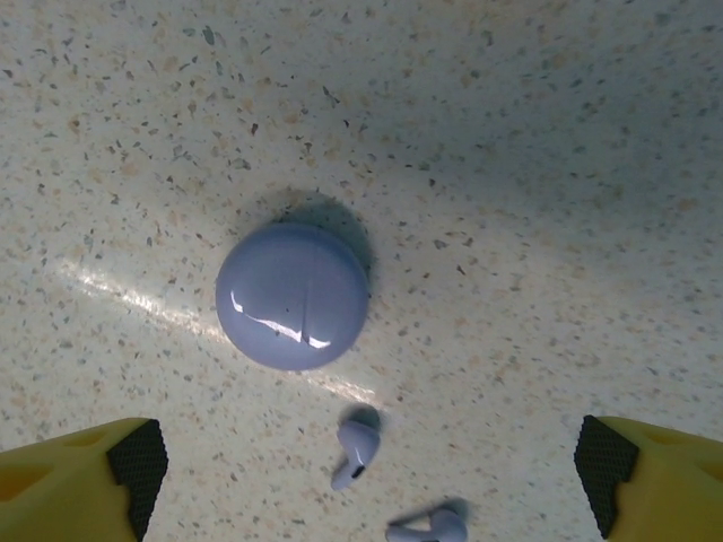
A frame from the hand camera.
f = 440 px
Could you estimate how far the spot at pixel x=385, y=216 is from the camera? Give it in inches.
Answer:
Approximately 5.9 in.
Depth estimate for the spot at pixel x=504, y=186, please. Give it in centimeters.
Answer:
Somewhere near 14.7 cm.
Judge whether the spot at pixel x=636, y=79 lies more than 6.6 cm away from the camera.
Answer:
yes
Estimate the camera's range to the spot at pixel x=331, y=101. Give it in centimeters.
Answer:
13.8 cm.
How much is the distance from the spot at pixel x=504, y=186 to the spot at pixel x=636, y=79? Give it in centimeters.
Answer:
It comes to 5.1 cm.
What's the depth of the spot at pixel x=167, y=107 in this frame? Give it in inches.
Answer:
I'd say 5.4 in.
